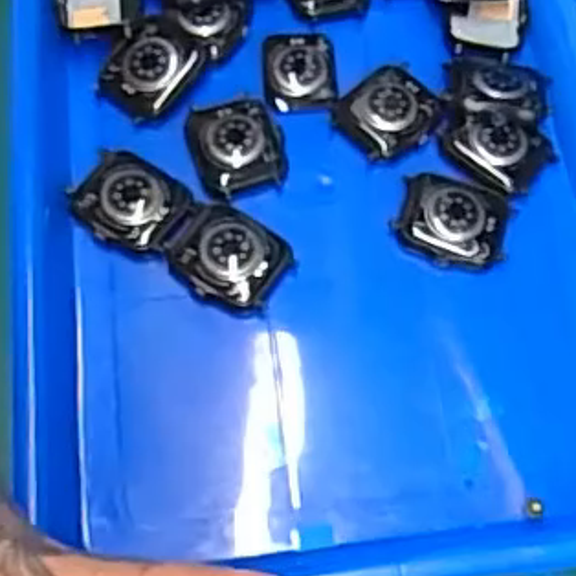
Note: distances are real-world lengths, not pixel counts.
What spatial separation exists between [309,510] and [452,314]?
9.7 cm

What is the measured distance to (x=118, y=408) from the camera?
39.8 cm

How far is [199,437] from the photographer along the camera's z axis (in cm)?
38.9

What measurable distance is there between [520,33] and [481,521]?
0.728 feet

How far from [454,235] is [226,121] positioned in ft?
0.35

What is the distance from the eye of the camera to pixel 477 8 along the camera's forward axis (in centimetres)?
46.2

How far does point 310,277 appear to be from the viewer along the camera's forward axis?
41.7cm

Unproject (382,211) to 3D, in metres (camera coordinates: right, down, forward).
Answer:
(0.040, -0.032, 0.428)

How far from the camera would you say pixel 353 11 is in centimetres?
46.6

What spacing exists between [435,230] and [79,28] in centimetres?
17.5

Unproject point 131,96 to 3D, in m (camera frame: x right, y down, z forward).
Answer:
(-0.067, -0.082, 0.439)

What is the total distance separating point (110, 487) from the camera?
1.250 feet

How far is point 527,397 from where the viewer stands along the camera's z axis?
0.40 metres

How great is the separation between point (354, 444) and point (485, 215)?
107 millimetres

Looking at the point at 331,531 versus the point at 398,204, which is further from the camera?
the point at 398,204

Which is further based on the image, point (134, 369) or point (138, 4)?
point (138, 4)

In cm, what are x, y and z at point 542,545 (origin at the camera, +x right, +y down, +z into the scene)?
(8.7, 8.8, 35.7)

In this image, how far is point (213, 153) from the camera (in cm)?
42.7

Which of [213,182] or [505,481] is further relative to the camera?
[213,182]

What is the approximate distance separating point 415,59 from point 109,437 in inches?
8.35

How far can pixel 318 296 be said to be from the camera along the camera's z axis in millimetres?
416
